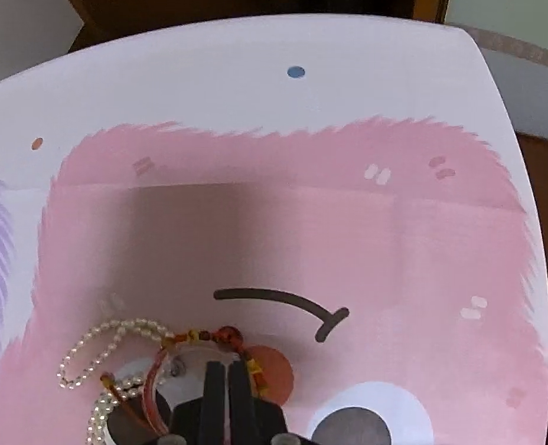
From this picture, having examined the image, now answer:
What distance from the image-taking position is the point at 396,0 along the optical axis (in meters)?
0.745

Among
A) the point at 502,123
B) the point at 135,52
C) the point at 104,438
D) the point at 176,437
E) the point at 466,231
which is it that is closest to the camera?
the point at 176,437

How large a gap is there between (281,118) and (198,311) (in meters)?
0.131

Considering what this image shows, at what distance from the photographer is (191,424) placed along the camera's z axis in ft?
0.280

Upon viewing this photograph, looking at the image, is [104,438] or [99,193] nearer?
[104,438]

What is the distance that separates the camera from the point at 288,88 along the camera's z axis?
23.8cm

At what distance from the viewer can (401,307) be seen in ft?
0.573

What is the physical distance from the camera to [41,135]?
25.4 centimetres

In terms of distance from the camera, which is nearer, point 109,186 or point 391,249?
point 391,249

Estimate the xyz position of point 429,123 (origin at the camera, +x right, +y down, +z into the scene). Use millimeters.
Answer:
(103, -67, 218)

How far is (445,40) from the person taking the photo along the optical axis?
25.1 cm

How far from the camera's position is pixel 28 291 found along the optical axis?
0.650 feet

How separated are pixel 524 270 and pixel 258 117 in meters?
0.189

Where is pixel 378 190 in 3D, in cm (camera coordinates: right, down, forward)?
(6.0, -1.9, 20.1)

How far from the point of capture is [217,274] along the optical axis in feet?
0.624

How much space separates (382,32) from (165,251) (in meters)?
0.238

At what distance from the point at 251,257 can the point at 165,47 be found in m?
0.202
